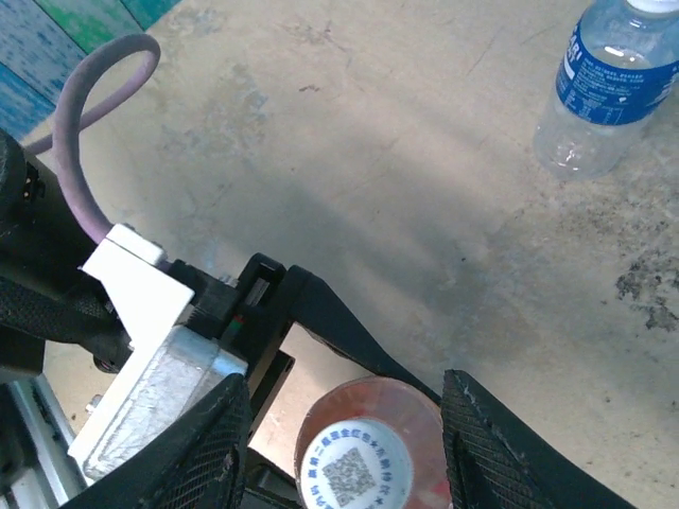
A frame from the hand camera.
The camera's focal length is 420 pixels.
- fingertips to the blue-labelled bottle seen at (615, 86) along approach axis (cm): 17.9
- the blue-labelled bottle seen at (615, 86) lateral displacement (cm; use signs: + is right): 15.1
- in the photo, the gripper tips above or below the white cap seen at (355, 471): above
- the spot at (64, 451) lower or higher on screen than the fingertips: lower
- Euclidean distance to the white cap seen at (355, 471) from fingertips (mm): 32
